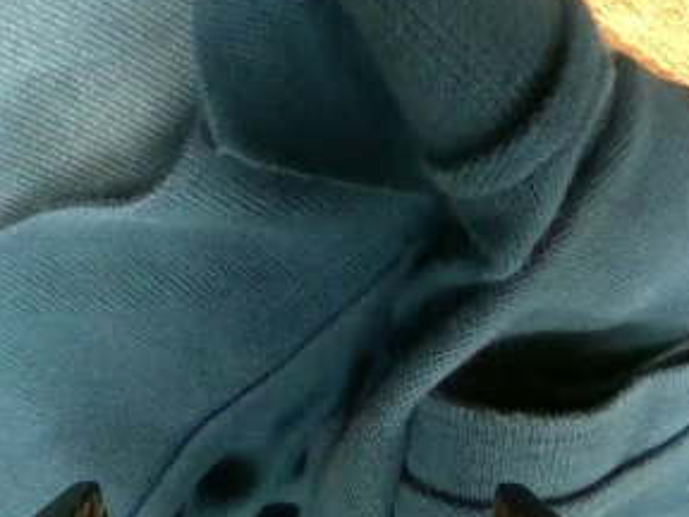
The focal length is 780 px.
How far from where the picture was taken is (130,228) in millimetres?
149

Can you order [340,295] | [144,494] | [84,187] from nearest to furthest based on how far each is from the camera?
[84,187] < [340,295] < [144,494]

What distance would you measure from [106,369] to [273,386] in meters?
0.04

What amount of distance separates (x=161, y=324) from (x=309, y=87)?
62mm

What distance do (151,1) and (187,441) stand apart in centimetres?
10.5

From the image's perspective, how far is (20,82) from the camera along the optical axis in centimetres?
13.0

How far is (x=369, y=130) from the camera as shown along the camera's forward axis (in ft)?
0.47

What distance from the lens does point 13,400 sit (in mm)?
167

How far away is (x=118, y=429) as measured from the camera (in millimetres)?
181

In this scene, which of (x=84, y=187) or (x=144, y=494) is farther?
(x=144, y=494)

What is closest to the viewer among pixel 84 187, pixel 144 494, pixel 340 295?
pixel 84 187

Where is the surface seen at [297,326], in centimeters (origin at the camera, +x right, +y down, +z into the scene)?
(-1.1, 1.5, 17.2)

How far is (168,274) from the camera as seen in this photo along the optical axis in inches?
6.29

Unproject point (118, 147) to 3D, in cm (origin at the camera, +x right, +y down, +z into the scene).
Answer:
(-4.2, -2.1, 14.3)

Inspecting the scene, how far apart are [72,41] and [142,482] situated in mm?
111

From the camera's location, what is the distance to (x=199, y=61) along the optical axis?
135 mm

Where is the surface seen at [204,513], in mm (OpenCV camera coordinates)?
(-35, 63, 191)

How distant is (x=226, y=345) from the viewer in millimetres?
173

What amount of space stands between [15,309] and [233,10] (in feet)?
0.25

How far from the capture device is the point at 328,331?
17.2 cm
